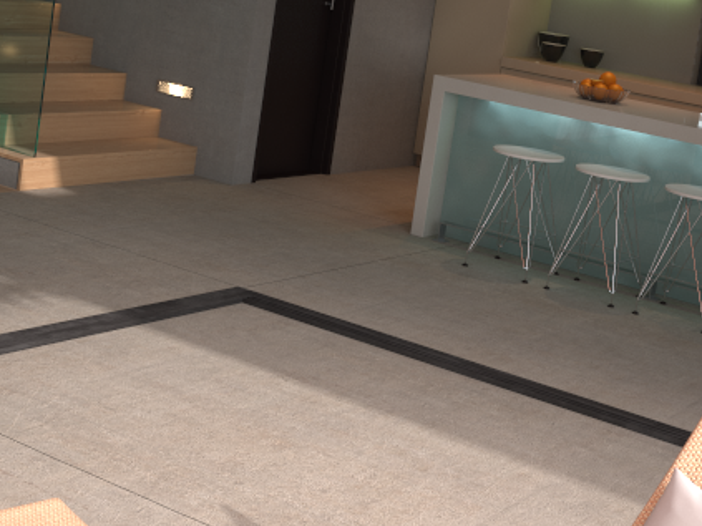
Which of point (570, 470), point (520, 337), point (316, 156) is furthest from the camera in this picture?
point (316, 156)

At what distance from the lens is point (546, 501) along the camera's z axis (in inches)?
182

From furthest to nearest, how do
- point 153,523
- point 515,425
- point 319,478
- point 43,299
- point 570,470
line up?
point 43,299, point 515,425, point 570,470, point 319,478, point 153,523

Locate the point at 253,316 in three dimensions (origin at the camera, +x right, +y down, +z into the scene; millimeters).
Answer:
(-406, 214, 6202)

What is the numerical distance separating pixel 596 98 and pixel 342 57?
227 centimetres

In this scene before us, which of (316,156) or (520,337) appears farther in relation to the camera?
(316,156)

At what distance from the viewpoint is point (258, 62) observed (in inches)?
345

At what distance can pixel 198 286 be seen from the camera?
6.47 meters

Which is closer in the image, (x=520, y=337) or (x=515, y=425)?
(x=515, y=425)

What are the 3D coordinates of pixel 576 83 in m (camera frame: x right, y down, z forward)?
(1.21, -0.96, 7.78)

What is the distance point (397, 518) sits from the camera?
435 centimetres

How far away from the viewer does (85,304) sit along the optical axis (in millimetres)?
5952

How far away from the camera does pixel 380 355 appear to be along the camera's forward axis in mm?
5902

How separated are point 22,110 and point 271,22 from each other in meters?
1.67

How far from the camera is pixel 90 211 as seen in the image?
300 inches

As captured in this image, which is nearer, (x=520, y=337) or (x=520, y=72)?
(x=520, y=337)

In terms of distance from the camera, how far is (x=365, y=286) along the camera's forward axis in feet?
22.6

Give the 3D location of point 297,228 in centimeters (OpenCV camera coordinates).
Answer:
(-28, -19, 793)

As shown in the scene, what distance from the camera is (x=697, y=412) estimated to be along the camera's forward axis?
224 inches

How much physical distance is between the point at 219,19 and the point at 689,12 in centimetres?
330

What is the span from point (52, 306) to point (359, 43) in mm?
4258

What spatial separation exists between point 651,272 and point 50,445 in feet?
11.4

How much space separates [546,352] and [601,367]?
0.79 feet
